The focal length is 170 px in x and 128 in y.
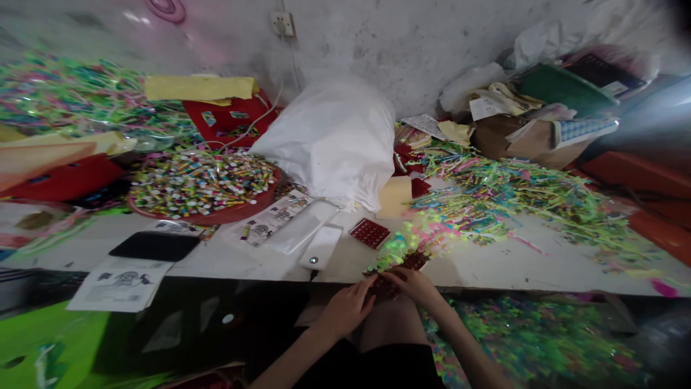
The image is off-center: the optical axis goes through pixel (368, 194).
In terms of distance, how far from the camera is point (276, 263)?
436mm

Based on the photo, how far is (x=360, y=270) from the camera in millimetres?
456

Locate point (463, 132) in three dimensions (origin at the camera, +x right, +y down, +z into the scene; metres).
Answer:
(0.539, -0.468, 0.964)

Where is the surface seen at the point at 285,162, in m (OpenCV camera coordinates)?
(-0.301, -0.153, 0.614)

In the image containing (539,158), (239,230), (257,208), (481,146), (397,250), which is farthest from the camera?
(481,146)

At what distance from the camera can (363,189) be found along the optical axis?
0.493 metres

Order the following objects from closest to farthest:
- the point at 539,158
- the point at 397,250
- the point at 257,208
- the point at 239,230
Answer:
1. the point at 397,250
2. the point at 239,230
3. the point at 257,208
4. the point at 539,158

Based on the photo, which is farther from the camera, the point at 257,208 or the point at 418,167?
the point at 418,167

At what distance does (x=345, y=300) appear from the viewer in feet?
1.053

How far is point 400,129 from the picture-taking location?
1.086 meters

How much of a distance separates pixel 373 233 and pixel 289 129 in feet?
1.635

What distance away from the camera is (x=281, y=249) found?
45.7 cm

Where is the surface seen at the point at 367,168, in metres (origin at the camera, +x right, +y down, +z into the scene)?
(-0.002, -0.108, 0.534)

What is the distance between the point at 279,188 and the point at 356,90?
546 millimetres

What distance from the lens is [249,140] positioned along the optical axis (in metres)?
0.797

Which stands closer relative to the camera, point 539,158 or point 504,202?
point 504,202

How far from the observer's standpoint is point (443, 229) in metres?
0.387

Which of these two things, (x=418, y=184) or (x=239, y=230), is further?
(x=418, y=184)

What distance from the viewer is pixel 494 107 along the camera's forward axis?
0.699 meters

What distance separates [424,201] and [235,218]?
2.130 ft

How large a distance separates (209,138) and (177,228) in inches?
20.21

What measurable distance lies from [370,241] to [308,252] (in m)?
0.177

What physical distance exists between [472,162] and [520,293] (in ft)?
2.895
